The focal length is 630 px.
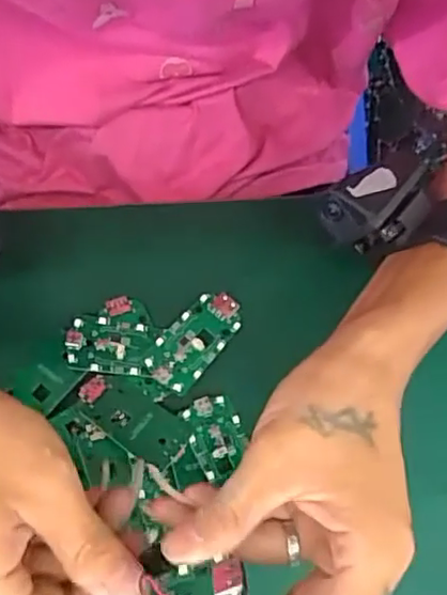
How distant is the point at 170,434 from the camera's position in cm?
33.6

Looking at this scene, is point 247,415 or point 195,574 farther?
point 247,415

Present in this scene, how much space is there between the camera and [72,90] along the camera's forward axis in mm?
432

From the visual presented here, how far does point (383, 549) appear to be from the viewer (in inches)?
8.66

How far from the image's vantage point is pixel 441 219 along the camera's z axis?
31.4 centimetres

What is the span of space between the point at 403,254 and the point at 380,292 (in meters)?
0.03

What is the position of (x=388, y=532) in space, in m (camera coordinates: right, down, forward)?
(0.059, 0.084, 0.223)

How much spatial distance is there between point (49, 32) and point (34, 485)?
276 millimetres

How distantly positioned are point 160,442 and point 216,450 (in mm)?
31

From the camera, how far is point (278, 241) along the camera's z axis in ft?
1.22

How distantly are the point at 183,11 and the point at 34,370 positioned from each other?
0.22 metres

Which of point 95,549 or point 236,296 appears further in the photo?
point 236,296

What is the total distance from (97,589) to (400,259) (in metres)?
0.20

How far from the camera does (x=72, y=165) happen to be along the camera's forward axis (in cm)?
47.6

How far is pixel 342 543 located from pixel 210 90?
0.33 metres

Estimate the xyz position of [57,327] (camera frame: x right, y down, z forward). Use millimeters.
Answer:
(-96, 17, 362)

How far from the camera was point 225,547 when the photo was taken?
0.23m

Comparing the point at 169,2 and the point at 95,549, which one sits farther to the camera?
the point at 169,2

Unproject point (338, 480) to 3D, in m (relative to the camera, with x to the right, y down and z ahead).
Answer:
(0.042, 0.068, 0.233)

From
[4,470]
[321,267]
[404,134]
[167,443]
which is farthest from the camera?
[404,134]

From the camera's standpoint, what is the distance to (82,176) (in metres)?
0.47

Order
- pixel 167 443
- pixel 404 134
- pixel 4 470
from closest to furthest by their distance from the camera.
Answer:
1. pixel 4 470
2. pixel 167 443
3. pixel 404 134

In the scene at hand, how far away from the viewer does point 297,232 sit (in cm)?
37.1
